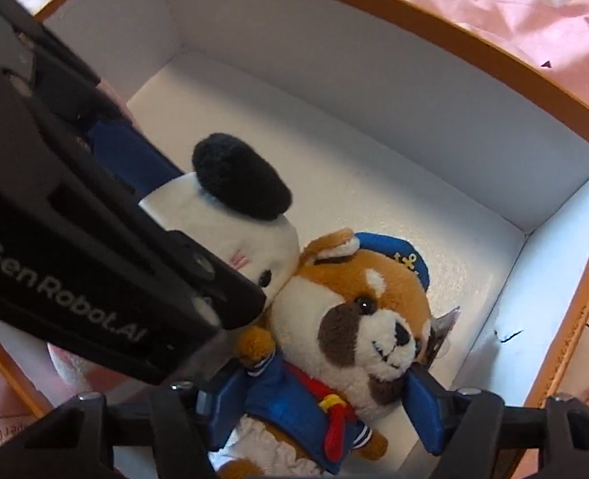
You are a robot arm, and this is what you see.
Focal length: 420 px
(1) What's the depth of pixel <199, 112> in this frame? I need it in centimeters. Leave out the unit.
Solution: 28.3
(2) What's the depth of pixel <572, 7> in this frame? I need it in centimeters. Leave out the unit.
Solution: 31.4
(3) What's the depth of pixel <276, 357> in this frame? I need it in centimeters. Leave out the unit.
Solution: 13.2
